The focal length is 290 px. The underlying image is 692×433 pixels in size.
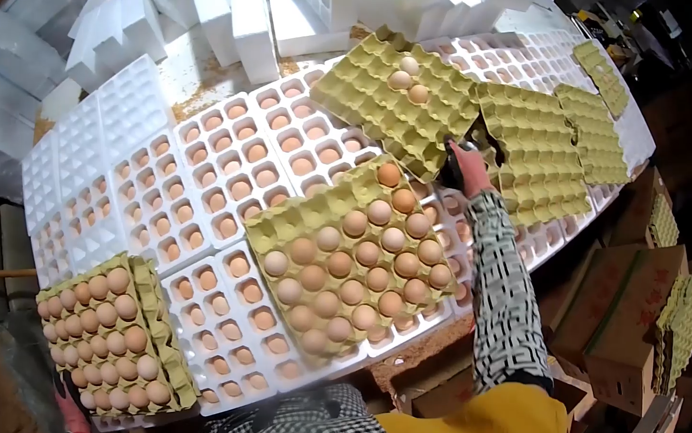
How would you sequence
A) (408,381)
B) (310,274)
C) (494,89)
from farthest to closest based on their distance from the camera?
1. (408,381)
2. (494,89)
3. (310,274)

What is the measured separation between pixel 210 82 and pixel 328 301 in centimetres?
60.3

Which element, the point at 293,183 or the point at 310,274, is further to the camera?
the point at 293,183

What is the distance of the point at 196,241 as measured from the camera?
1.706ft

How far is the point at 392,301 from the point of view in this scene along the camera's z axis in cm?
48.0

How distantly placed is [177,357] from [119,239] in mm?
285

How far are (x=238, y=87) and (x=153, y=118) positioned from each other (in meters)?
0.220

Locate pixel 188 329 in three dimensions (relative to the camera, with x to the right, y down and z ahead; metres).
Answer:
(-0.295, 0.214, 0.469)

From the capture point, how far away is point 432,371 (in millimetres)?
1251

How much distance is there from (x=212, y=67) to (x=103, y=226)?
18.92 inches

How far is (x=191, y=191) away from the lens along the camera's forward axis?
508 millimetres

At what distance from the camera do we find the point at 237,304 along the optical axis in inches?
19.09

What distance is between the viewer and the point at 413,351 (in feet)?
4.093

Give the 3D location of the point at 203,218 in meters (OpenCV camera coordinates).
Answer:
(-0.263, 0.001, 0.501)

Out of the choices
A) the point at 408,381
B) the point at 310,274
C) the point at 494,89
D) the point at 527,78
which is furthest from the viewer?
the point at 408,381

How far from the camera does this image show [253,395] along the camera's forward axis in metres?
0.460

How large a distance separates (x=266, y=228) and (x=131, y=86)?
1.755 feet

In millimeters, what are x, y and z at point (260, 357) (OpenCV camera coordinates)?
(-151, 257, 475)

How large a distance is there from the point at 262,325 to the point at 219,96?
0.536 m

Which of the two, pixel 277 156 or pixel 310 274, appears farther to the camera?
pixel 277 156

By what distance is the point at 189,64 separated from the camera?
0.634 m

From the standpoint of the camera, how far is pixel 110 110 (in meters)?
0.522

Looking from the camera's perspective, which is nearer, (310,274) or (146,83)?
(310,274)
